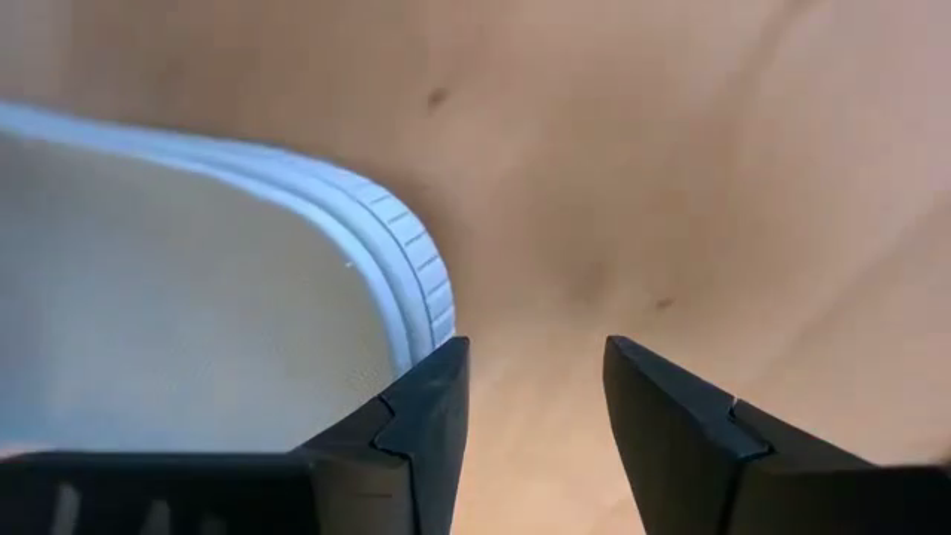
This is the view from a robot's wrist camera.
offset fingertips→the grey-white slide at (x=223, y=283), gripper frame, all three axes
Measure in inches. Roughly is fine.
3 inches to the left, 0 inches up, 1 inch forward.
